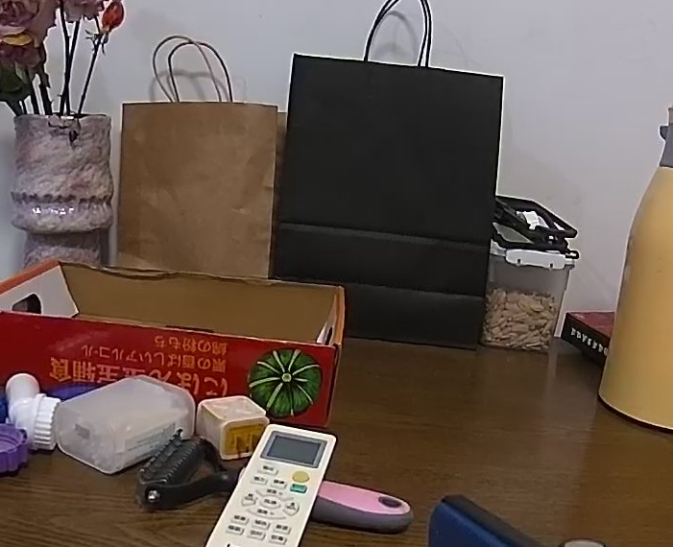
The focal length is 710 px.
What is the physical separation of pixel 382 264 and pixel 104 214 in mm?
352

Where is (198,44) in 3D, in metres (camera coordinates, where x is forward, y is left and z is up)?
(0.910, 0.175, 0.309)

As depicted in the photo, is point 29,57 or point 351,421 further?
point 29,57

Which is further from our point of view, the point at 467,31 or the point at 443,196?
the point at 467,31

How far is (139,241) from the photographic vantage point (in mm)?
900

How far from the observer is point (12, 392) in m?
0.51

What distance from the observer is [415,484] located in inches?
19.66

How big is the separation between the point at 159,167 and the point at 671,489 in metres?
0.69

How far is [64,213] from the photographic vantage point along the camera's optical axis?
0.82m

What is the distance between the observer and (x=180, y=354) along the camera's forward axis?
1.844 ft

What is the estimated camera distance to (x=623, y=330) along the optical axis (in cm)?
69.4

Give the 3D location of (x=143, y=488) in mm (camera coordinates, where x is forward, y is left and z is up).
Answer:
(410, 116, -132)

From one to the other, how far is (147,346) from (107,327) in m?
0.04

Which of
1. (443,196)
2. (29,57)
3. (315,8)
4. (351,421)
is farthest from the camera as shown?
(315,8)

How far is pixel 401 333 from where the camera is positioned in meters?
0.85

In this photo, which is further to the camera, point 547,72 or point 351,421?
point 547,72

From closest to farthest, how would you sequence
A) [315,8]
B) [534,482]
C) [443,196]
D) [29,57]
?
[534,482] < [29,57] < [443,196] < [315,8]

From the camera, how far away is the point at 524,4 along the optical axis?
90.1 centimetres

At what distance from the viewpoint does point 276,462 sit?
43.0cm

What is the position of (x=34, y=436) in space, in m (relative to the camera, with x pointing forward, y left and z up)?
(0.450, 0.206, -0.111)

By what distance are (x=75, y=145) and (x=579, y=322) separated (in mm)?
672

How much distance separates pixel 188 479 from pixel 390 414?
0.757ft

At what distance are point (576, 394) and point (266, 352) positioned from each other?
0.36 metres
